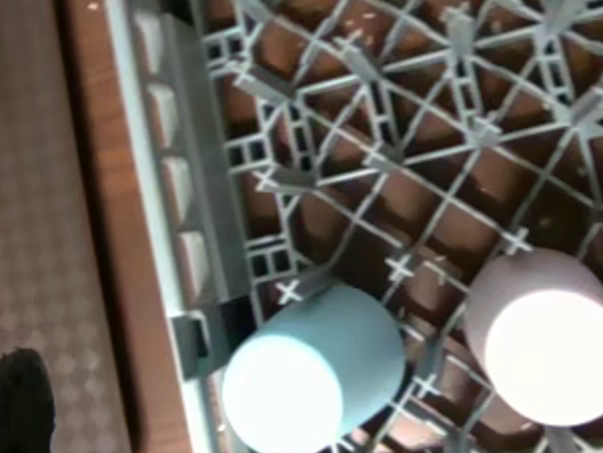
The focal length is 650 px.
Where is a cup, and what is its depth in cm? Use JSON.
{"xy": [315, 371], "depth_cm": 28.1}
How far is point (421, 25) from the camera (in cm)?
37.1
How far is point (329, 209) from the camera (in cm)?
38.3
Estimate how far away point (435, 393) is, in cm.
36.7
